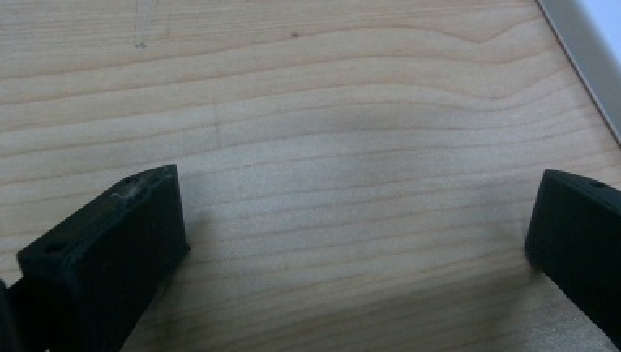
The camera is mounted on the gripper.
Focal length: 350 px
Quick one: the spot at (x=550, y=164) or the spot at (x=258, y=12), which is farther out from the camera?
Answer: spot at (x=258, y=12)
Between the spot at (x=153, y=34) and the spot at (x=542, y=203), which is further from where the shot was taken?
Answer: spot at (x=153, y=34)
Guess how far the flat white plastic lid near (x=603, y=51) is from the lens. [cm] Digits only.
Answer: 11.3
